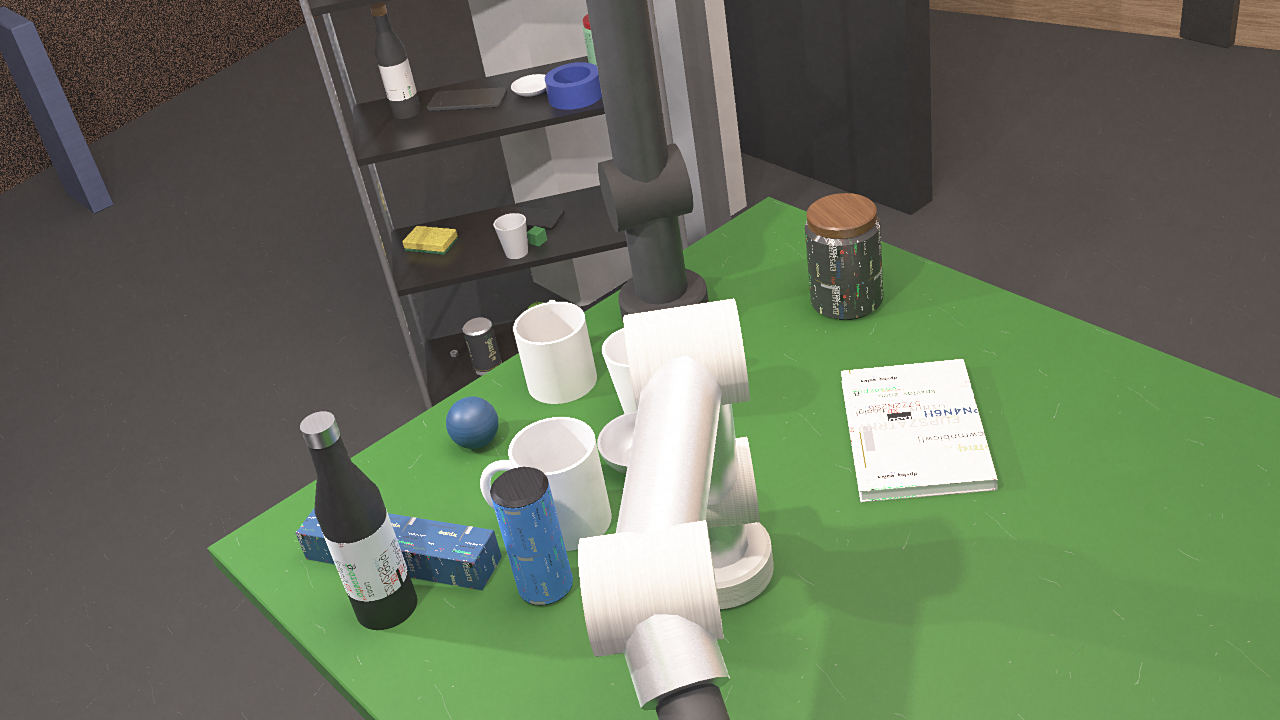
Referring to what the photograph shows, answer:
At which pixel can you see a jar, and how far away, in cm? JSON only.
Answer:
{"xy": [844, 256], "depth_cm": 147.3}

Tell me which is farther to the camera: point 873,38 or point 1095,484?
point 873,38

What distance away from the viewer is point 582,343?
1.461 metres

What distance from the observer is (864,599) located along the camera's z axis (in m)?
1.193

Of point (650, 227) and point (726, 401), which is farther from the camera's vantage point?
point (650, 227)

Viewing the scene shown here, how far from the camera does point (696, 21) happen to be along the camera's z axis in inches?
112.36

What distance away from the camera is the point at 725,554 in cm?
119.3

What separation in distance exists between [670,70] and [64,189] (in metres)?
2.241

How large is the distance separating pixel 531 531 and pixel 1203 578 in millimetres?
590

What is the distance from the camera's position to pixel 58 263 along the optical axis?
377.0 centimetres

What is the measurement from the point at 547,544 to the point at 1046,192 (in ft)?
8.049

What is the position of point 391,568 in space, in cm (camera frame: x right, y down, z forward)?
(-22.8, 19.2, 121.8)

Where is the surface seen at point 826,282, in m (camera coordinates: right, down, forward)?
(0.211, -0.088, 1.503)

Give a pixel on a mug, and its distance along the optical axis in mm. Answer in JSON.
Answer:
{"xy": [557, 360], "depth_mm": 1450}

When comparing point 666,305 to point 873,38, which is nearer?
point 666,305

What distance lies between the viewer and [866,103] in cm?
323.5

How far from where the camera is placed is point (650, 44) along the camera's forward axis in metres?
1.372

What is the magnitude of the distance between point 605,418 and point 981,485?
41.1cm

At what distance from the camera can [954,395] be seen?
137.6 cm
